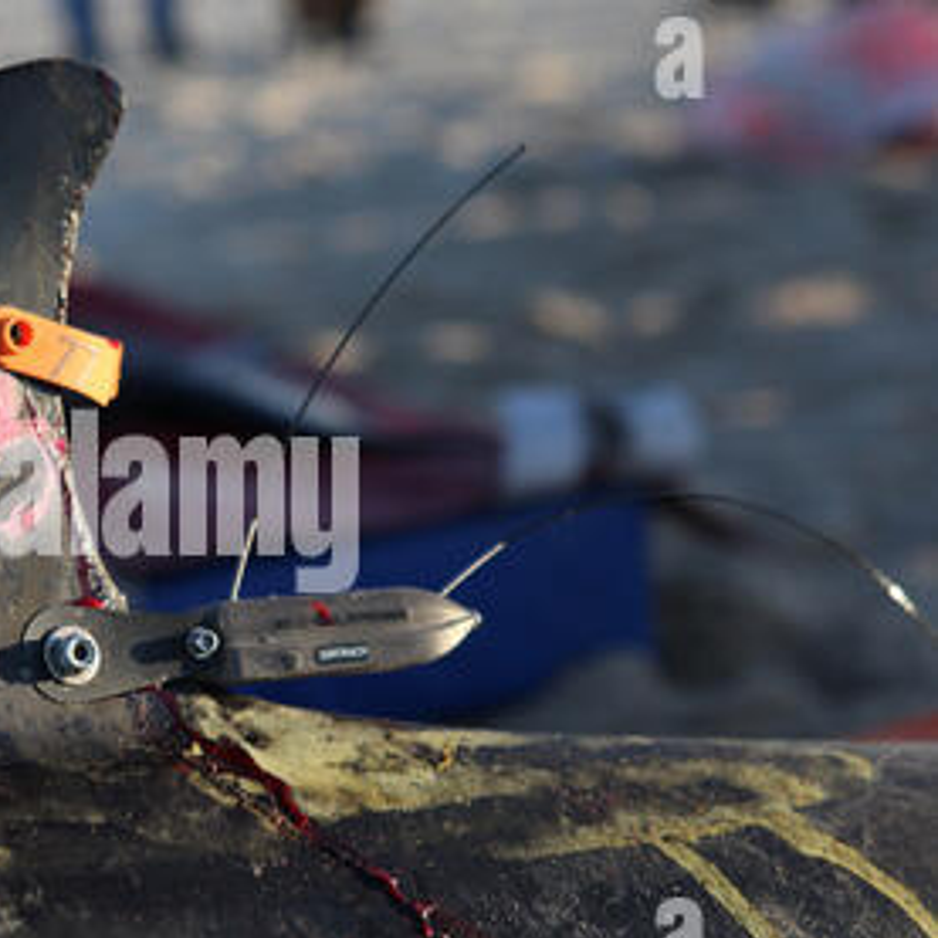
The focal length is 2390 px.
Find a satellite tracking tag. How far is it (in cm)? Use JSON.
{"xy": [242, 641], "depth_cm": 69.5}
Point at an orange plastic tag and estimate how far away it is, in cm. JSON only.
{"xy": [52, 353], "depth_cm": 68.9}
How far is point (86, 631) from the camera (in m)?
0.70
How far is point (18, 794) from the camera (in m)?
0.68
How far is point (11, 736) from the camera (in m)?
0.69
